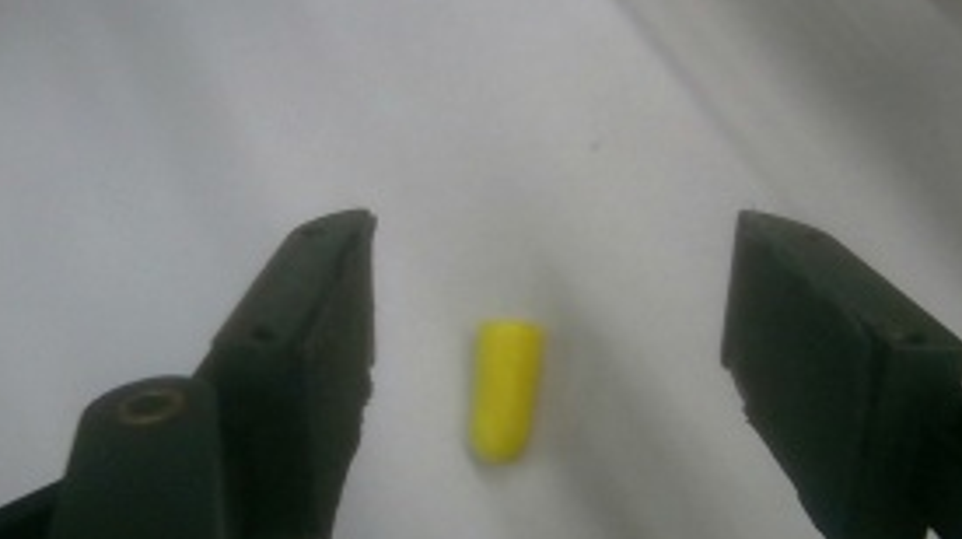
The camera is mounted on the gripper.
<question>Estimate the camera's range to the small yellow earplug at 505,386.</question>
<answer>The small yellow earplug at 505,386 lies at roughly 5.2 inches from the camera.</answer>
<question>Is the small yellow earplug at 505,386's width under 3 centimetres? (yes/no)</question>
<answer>yes</answer>
